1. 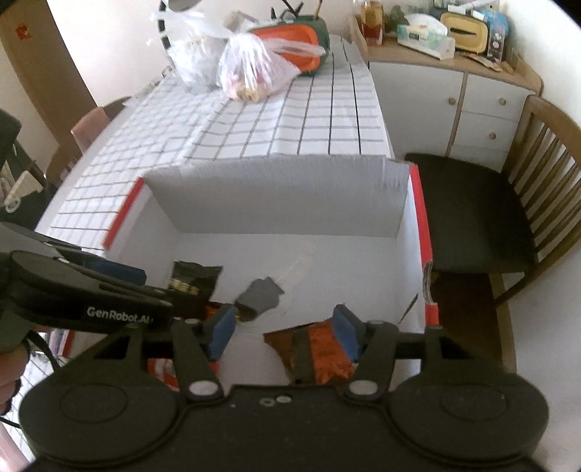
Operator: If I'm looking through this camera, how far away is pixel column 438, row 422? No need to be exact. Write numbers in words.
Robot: four centimetres
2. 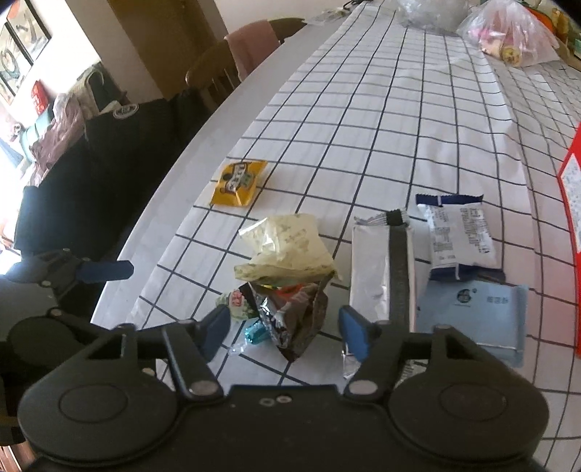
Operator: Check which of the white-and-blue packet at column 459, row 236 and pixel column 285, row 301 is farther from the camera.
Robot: the white-and-blue packet at column 459, row 236
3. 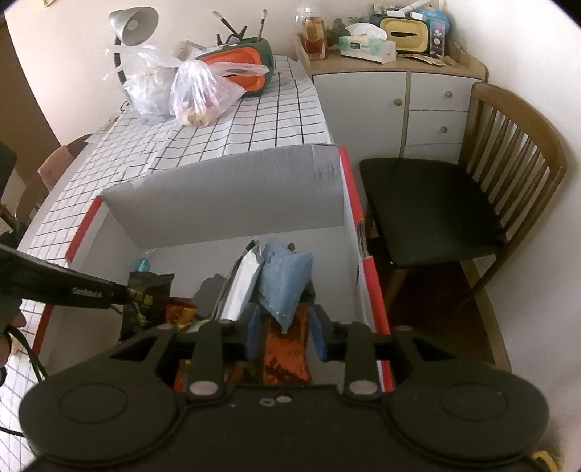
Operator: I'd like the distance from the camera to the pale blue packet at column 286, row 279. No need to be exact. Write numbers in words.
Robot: nineteen centimetres
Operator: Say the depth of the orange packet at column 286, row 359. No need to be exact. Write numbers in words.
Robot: seventeen centimetres
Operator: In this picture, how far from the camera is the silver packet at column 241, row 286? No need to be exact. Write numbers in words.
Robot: twenty-two centimetres
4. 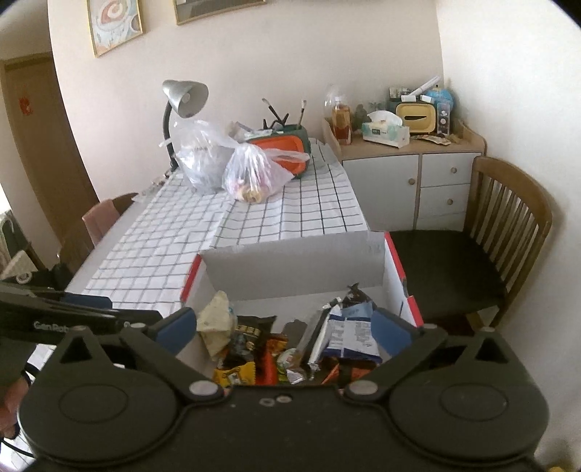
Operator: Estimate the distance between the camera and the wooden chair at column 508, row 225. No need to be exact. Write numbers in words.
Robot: seventy-one centimetres
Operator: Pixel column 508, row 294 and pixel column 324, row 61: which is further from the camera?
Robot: pixel column 324, row 61
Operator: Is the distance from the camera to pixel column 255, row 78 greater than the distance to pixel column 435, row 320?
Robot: yes
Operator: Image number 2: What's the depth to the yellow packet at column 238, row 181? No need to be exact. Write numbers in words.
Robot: twenty-six centimetres
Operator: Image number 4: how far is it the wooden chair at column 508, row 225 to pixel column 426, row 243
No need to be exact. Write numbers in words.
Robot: thirty-four centimetres
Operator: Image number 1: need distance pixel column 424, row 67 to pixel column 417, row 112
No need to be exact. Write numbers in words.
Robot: fifteen centimetres
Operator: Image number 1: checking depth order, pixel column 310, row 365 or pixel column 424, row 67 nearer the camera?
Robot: pixel column 310, row 365
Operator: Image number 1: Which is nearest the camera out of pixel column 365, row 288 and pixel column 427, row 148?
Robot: pixel column 365, row 288
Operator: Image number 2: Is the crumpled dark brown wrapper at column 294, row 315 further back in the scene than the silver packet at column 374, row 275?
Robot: no
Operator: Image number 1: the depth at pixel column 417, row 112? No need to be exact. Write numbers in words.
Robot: sixty-six centimetres
